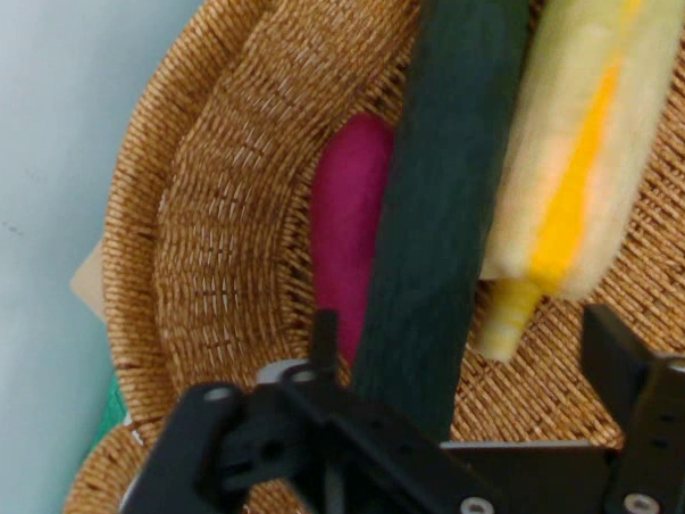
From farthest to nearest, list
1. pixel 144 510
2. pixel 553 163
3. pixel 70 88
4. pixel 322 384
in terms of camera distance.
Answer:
1. pixel 70 88
2. pixel 553 163
3. pixel 322 384
4. pixel 144 510

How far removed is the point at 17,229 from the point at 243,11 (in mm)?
252

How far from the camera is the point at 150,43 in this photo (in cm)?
42.9

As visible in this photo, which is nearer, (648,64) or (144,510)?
(144,510)

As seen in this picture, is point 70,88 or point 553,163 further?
point 70,88

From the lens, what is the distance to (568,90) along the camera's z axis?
0.226 m

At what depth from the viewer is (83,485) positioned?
0.742 ft

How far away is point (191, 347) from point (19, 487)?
295mm

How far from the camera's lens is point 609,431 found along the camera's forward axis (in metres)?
0.275

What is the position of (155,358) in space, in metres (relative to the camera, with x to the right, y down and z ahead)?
(-0.071, 0.039, 0.262)

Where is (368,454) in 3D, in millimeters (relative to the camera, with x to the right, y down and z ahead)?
(4, 31, 109)

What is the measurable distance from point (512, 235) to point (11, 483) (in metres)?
0.424

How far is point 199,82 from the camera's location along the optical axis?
261 millimetres

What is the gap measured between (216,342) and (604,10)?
0.631 feet

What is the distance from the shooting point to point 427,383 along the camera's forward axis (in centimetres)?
20.9

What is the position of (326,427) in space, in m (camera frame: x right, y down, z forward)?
(-0.003, 0.030, 0.122)

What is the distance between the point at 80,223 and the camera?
45.1 cm

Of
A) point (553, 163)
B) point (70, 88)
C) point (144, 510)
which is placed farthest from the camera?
point (70, 88)

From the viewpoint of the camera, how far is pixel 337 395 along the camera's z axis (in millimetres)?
128

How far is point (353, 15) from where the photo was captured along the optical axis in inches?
10.99

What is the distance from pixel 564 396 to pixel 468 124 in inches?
4.97

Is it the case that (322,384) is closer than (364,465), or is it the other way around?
(364,465)

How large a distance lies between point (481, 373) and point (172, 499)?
7.97 inches
